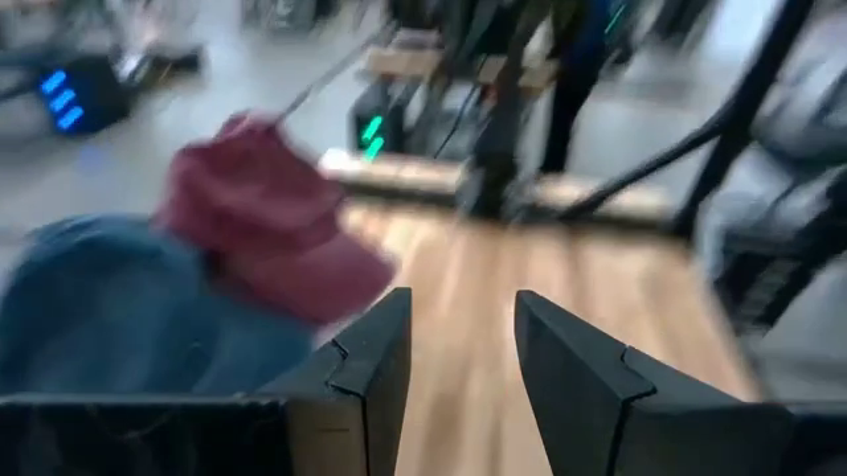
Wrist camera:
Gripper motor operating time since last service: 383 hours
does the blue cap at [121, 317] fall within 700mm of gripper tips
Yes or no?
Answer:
yes
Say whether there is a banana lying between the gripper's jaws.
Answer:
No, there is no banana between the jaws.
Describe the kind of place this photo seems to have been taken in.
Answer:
It looks like an indoor workspace or lab with robotic equipment around.
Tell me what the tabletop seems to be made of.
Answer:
The tabletop seems to be made of wood.
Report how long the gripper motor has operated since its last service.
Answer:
The gripper motor has operated for 383 hours since its last service.
